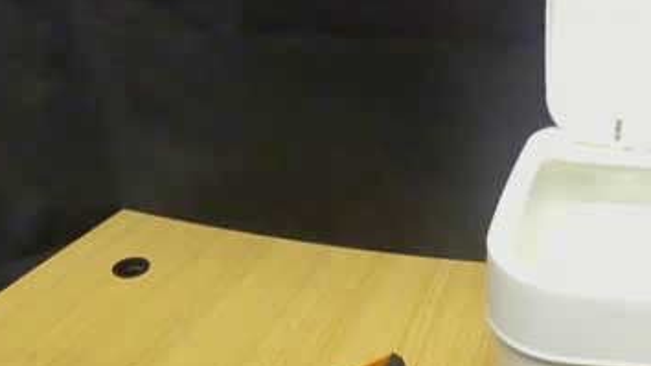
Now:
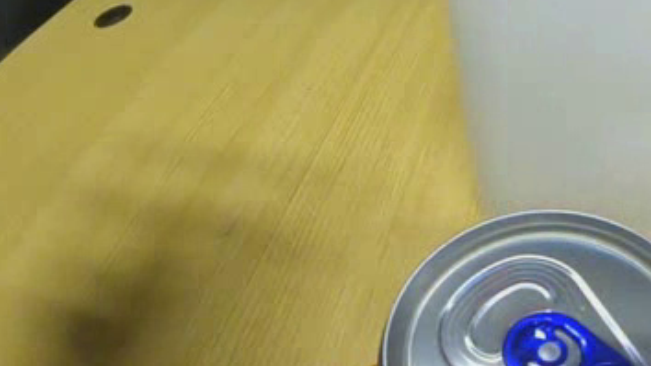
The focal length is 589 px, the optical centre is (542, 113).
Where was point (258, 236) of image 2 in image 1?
out of view
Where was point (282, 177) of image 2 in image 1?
out of view
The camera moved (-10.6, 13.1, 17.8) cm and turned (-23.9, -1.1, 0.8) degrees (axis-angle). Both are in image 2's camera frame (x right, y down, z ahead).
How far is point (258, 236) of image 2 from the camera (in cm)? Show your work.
In image 1: out of view, so can't triangulate
Estimated depth ~ 30.0 cm
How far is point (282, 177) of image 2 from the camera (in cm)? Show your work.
In image 1: out of view, so can't triangulate
Estimated depth ~ 33.5 cm
